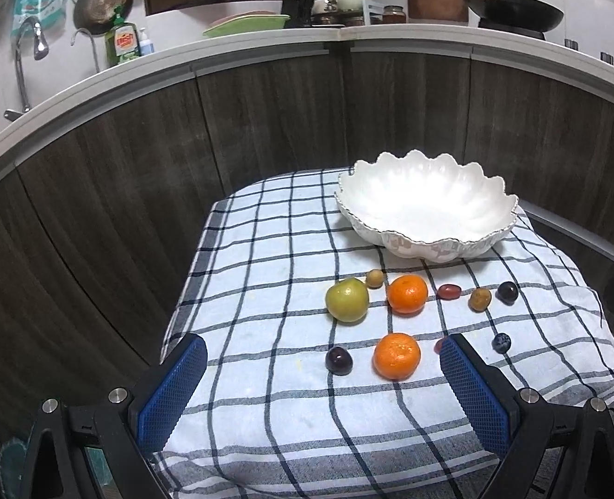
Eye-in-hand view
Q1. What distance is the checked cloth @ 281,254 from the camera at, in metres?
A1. 0.416 metres

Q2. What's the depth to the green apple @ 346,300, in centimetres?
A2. 28.7 centimetres

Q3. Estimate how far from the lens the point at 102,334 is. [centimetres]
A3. 52.0 centimetres

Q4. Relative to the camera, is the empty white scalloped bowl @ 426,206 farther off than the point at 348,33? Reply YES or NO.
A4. NO

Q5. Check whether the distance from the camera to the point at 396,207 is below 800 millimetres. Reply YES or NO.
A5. YES

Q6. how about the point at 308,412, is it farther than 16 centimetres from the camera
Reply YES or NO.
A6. YES

